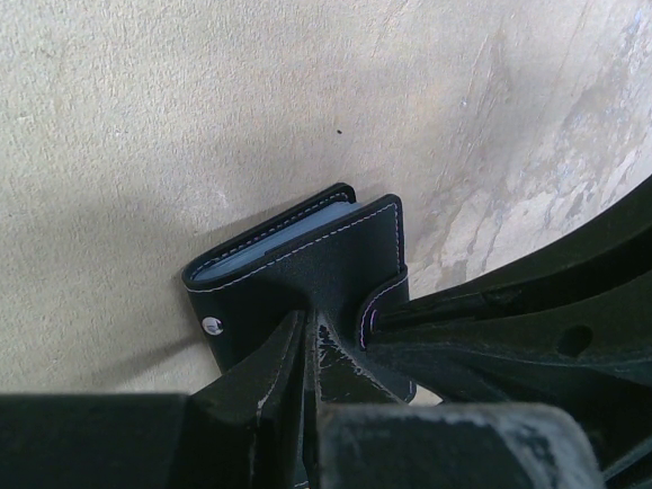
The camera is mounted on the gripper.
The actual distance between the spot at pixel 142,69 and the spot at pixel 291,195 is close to 6.0 centimetres.
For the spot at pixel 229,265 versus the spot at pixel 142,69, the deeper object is the spot at pixel 229,265.
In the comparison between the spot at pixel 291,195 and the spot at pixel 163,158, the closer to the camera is the spot at pixel 163,158.
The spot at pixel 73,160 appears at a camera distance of 10.9 centimetres.
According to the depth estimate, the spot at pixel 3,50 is 9.4 centimetres from the camera.
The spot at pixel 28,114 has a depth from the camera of 10.0 centimetres.
